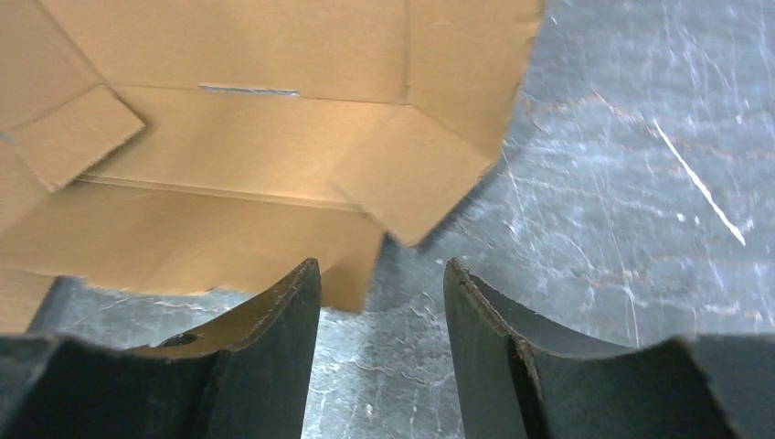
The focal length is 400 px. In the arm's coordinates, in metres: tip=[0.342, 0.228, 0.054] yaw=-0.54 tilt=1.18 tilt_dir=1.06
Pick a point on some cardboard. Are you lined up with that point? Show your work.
Cardboard: pixel (321, 109)
Going straight down, the gripper lands at: (389, 281)
Gap right in the picture ≈ -0.037 m
Gap up in the picture ≈ 0.092 m
Picture right, in the arm's axes = (cos(yaw), sin(yaw)) = (cos(-0.54), sin(-0.54)) = (0.858, -0.514)
Picture up, in the arm's axes = (-sin(yaw), cos(yaw)) = (0.514, 0.858)
Move = gap right × picture right + gap up × picture up = -0.037 × (0.858, -0.514) + 0.092 × (0.514, 0.858) = (0.016, 0.098) m
Target = tip + move = (0.342, 0.228) + (0.016, 0.098) = (0.358, 0.326) m
Length of the move = √(0.016² + 0.098²) = 0.099 m
Lined up (within 0.02 m)? 0.099 ≥ 0.02, so no
